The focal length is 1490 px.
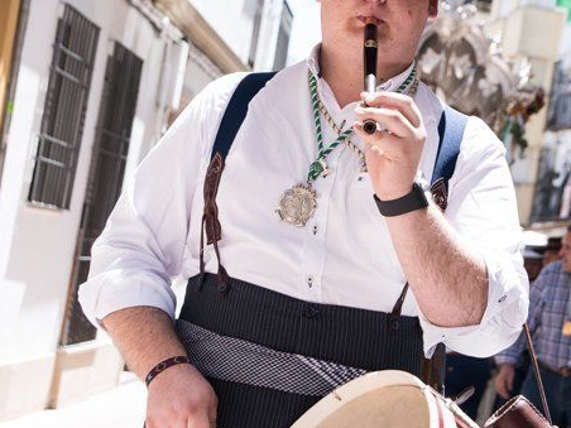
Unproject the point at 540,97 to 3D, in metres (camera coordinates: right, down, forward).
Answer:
(2.47, -1.13, 14.37)

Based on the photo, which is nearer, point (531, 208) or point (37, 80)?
point (37, 80)

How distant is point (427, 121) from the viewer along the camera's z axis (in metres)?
2.83

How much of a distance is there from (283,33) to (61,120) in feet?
47.3

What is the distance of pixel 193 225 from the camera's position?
2843 mm

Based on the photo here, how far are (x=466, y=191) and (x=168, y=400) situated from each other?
2.21 ft

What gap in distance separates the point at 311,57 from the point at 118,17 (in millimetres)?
9559

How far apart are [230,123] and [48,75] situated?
7.62 metres

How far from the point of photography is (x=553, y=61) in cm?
5572

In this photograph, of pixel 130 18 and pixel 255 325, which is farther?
pixel 130 18

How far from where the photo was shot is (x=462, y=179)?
2.76 meters

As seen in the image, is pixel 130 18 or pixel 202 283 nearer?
pixel 202 283

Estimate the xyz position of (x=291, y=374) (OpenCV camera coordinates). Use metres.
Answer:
(0.01, 0.29, 2.70)

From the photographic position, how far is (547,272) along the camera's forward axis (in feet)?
32.1

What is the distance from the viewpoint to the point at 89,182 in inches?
485

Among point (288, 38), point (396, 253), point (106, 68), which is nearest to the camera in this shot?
point (396, 253)

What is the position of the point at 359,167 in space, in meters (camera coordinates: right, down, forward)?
(0.14, -0.09, 2.80)

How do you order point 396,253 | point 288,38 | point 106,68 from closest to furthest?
point 396,253
point 106,68
point 288,38

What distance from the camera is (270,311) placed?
107 inches

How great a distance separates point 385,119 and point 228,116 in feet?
2.13

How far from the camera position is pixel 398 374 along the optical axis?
7.65 feet

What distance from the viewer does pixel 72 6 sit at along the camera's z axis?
1068cm

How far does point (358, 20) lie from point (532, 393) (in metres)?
7.09
